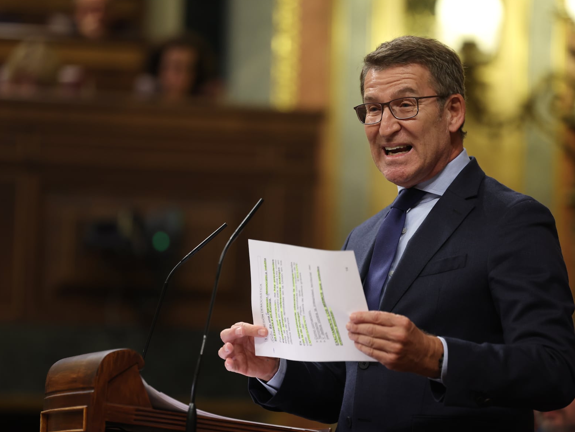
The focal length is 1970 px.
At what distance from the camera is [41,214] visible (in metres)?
10.4

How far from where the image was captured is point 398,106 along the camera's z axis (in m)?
4.04

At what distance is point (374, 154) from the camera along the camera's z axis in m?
4.16

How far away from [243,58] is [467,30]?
525cm

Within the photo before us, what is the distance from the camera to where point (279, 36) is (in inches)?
539

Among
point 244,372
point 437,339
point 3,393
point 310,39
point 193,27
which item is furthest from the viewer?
point 193,27

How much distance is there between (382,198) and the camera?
12750 mm

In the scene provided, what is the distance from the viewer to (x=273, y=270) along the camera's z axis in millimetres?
3420

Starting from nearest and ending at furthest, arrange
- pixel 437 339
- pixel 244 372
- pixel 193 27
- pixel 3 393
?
1. pixel 437 339
2. pixel 244 372
3. pixel 3 393
4. pixel 193 27

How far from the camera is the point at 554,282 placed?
3.51 m

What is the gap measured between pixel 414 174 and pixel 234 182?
6.75 m

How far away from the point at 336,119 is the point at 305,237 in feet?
7.88

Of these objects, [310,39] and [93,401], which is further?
[310,39]

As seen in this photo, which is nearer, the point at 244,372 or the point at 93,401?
the point at 93,401

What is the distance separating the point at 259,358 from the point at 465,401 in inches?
29.5

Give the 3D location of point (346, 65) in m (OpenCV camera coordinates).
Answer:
(0.39, -1.00, 13.06)

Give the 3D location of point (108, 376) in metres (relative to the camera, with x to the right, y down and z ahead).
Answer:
(-0.30, 0.27, 3.35)

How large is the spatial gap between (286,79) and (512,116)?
6.18 feet

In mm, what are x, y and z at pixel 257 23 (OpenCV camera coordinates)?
(-233, -1489, 15218)

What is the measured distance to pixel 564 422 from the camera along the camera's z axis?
21.4 feet

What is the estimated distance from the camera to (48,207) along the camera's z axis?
10.4 metres

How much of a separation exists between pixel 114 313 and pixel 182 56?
1.88 metres

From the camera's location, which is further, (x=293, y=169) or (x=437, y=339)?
(x=293, y=169)
